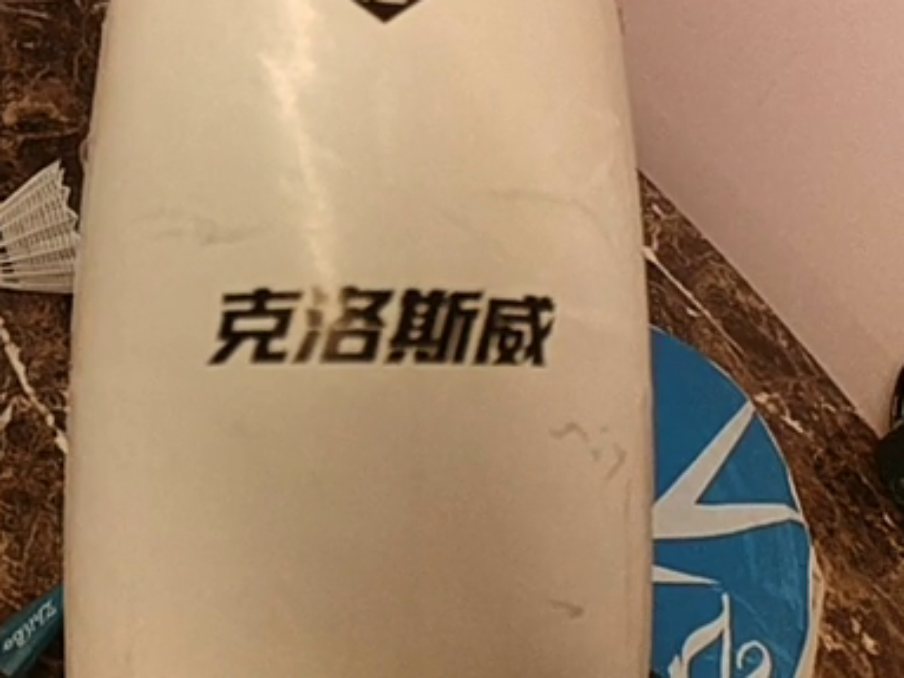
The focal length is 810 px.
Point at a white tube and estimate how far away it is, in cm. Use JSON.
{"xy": [357, 546], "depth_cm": 5.9}
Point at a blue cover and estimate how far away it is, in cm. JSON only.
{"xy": [735, 563], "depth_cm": 35.6}
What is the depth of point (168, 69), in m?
0.067
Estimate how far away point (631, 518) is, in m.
0.069
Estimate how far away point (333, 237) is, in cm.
6.1
